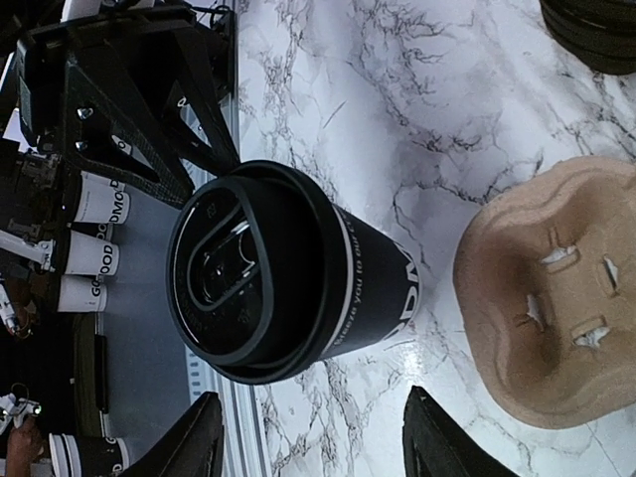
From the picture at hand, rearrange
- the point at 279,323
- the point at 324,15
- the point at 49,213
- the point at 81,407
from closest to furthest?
the point at 279,323 → the point at 324,15 → the point at 81,407 → the point at 49,213

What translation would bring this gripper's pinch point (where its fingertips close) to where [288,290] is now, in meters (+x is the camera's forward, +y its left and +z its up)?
(0.009, 0.008, 0.035)

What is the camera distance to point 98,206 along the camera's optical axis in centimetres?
53.3

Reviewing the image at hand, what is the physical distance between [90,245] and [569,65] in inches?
27.11

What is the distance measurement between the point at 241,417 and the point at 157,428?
204 mm

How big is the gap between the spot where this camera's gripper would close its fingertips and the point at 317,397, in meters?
0.15

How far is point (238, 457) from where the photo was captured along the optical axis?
27.5 cm

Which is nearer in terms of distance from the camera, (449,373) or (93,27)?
(93,27)

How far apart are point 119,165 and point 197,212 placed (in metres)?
0.05

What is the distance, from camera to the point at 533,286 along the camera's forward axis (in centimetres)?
15.1

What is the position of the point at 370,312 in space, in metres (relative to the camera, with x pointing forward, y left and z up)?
(0.131, -0.024, -0.030)

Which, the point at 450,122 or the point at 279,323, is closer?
the point at 279,323

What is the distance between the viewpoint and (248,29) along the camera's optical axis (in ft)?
1.37

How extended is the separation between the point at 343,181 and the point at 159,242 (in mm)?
317

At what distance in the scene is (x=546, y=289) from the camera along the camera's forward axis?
0.480ft

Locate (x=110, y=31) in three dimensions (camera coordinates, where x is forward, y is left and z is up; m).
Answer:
(0.118, 0.090, 0.093)

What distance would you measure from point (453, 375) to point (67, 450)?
566 millimetres

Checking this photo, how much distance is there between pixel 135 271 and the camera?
50.3cm

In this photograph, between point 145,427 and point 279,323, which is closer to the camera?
point 279,323

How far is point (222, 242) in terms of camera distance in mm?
123

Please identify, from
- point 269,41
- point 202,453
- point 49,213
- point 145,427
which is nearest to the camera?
point 202,453

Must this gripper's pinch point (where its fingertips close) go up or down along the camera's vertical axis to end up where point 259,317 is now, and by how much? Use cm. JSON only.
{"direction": "up", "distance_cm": 2.6}

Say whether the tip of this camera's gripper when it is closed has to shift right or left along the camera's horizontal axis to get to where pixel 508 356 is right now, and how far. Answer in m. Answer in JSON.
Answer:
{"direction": "right", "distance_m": 0.082}

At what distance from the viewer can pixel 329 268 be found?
4.19 inches

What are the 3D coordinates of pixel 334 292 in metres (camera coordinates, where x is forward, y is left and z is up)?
(0.107, -0.008, -0.018)

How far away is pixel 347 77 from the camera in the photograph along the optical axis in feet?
0.89

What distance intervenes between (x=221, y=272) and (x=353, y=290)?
0.160 ft
